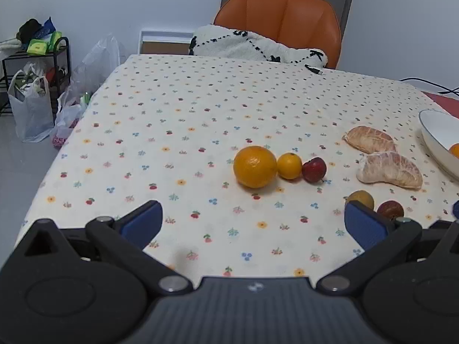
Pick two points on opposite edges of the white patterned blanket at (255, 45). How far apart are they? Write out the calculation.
Real size ~ 47.0 cm
Edges: (191, 39), (325, 53)
Apparent size = sqrt((325 - 191)**2 + (53 - 39)**2) = 135 px
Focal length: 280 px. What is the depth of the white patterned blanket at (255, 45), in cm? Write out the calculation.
Depth = focal length * real size / apparent size = 280 * 47.0 / 135 = 97.5 cm
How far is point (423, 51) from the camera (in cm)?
114.4
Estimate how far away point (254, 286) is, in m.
0.061
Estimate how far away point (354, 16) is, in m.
1.698
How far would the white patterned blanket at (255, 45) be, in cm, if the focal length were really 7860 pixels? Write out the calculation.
Depth = focal length * real size / apparent size = 7860 * 47.0 / 135 = 2736.4 cm
